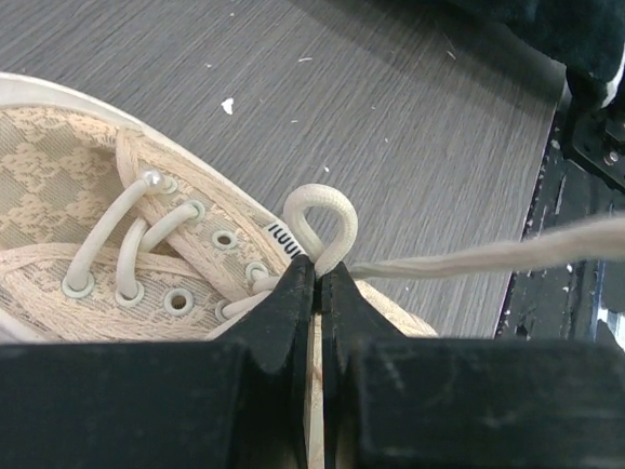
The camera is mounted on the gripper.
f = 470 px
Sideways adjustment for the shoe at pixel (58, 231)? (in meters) Left by 0.089 m
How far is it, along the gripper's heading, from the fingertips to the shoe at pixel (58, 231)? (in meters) 0.016 m
